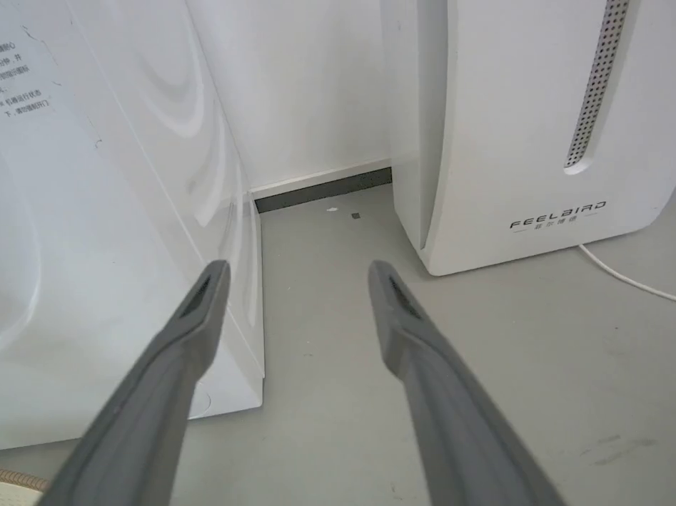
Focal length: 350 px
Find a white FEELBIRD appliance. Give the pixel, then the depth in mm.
(x=515, y=141), 453 millimetres
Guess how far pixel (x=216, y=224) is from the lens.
445 millimetres
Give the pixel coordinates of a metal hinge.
There isn't a metal hinge in this view.
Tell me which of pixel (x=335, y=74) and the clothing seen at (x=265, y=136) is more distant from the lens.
I can't find the clothing in this picture.
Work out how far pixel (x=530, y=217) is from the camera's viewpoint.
551 millimetres
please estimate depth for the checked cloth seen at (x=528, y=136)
I can't tell, because I don't see any checked cloth.
